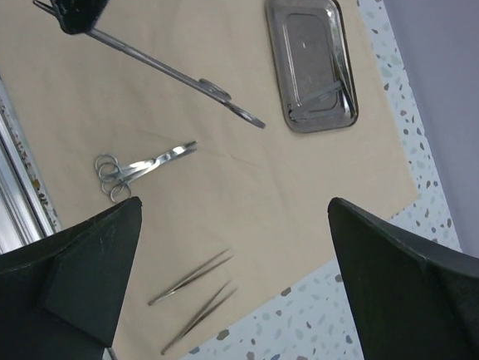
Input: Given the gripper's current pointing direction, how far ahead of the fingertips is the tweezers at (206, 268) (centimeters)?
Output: Around 10.2 centimeters to go.
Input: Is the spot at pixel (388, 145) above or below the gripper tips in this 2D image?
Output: In the 2D image, the spot at pixel (388, 145) is above the gripper tips.
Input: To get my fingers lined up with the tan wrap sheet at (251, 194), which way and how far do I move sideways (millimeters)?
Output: Maybe 23 millimeters right.
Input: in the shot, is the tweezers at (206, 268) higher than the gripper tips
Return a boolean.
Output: False.
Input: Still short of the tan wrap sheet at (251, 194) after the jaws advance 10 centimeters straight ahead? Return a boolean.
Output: True
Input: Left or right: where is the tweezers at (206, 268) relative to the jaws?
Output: For the tweezers at (206, 268), it's left.
